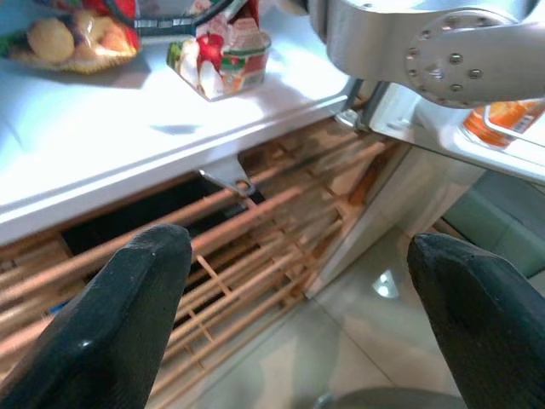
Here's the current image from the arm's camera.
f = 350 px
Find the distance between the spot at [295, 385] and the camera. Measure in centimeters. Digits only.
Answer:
81.4
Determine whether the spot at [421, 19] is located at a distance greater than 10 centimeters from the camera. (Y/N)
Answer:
Y.
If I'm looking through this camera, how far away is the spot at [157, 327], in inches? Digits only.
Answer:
3.0
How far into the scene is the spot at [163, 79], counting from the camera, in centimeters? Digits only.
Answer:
30.2
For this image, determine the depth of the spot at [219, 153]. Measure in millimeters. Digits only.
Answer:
295
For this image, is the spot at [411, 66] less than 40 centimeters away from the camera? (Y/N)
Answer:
Y.
